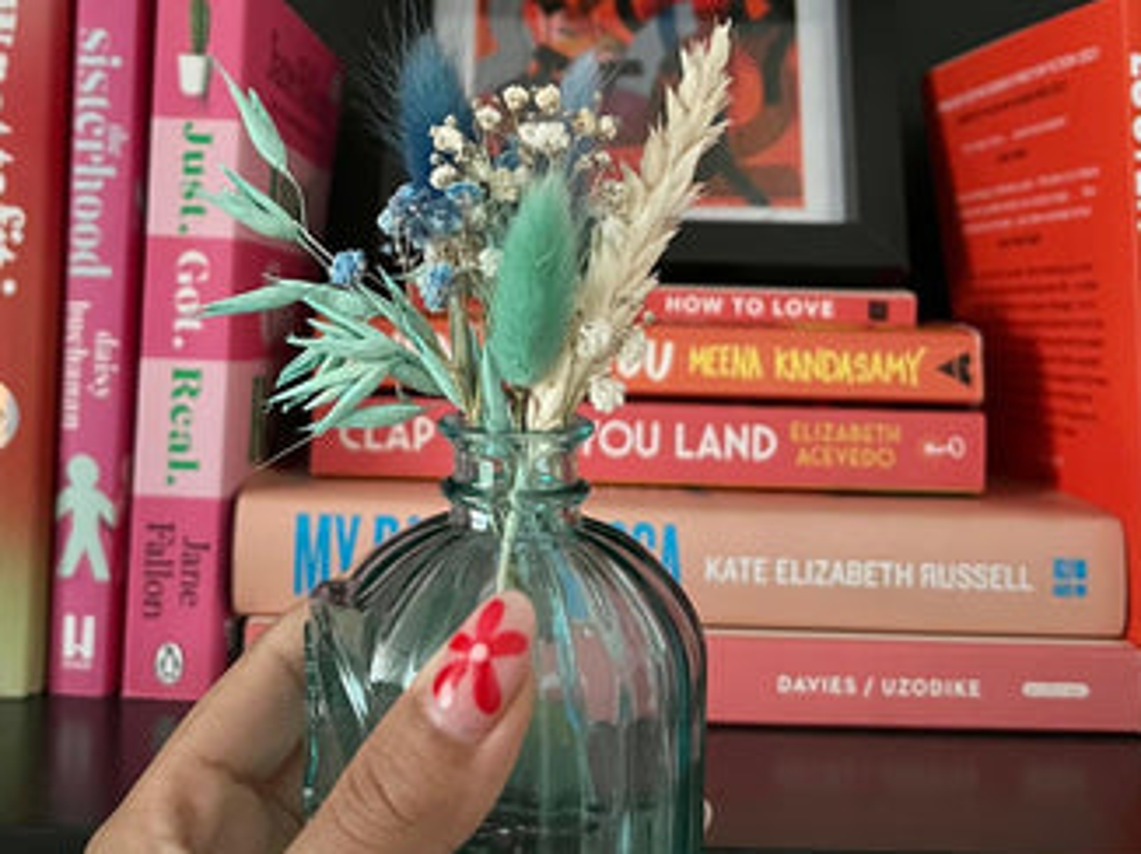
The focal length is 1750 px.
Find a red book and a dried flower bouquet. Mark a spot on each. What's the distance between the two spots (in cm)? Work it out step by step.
Red book: at (915, 680), depth ≈ 42.9 cm
Dried flower bouquet: at (488, 246), depth ≈ 32.4 cm
Gap in the image plane ≈ 14.7 cm
Depth gap = 42.9 − 32.4 = 10.5 cm
Distance = √(gap in the image plane² + depth gap²) = √(14.7² + 10.5²) = 18.1 cm
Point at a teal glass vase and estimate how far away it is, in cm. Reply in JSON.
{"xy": [586, 722], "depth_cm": 31.8}
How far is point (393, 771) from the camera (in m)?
0.283
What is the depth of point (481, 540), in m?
0.328
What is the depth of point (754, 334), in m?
0.460
